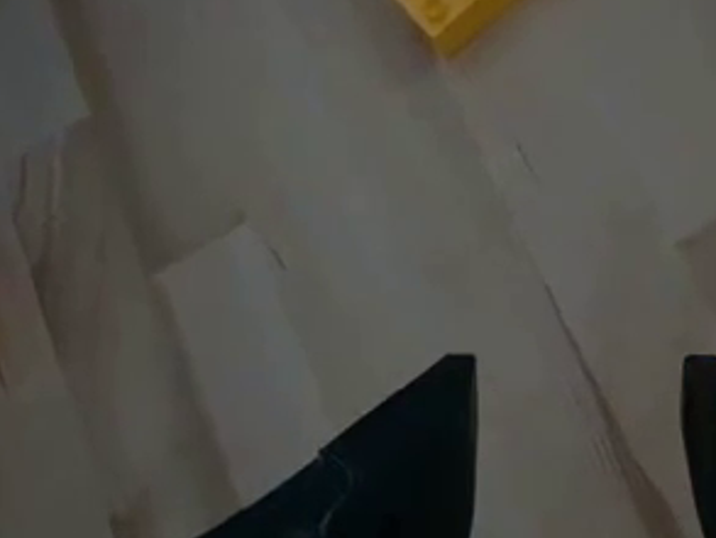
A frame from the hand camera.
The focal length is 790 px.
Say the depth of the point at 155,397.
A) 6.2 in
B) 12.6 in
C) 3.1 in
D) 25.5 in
B
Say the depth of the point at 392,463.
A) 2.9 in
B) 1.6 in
A
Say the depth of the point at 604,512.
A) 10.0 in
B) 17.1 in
A
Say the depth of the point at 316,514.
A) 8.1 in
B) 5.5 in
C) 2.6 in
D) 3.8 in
C
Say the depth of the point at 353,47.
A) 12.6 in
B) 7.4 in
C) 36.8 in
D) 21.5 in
A
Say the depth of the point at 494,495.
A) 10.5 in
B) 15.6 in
A
